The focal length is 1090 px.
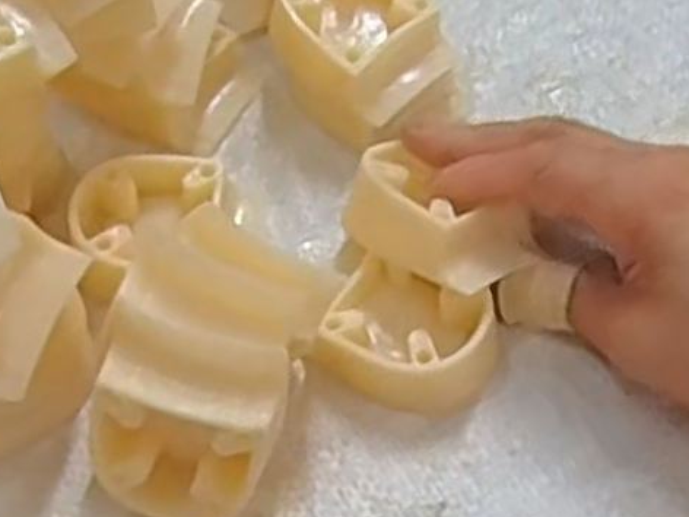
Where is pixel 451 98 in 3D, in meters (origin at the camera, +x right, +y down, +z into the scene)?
(0.038, -0.057, 0.389)

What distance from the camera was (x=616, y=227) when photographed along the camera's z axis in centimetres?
29.7

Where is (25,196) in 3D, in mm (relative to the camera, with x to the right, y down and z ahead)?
(-100, -19, 347)

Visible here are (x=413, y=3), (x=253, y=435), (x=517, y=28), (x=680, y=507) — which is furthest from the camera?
(x=517, y=28)

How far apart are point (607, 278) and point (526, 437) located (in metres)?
0.053

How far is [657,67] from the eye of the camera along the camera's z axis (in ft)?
1.337

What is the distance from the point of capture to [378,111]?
0.370 metres

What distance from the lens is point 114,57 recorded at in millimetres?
355

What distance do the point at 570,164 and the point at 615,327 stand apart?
4.8 cm

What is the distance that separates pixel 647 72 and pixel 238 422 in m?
0.221

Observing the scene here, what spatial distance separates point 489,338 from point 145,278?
4.30 inches

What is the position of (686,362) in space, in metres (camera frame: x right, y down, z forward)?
(0.094, 0.029, 0.296)

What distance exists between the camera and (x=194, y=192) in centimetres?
35.7

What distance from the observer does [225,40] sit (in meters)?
0.396

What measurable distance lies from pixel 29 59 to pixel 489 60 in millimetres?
177

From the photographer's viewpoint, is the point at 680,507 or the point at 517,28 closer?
the point at 680,507

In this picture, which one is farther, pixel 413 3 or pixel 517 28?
pixel 517 28

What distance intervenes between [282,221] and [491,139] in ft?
0.257

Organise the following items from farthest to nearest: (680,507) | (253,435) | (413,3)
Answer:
(413,3), (680,507), (253,435)

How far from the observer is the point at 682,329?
294mm

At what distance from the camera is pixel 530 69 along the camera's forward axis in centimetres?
40.8

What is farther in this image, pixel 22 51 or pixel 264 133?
pixel 264 133

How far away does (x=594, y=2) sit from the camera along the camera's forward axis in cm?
42.7
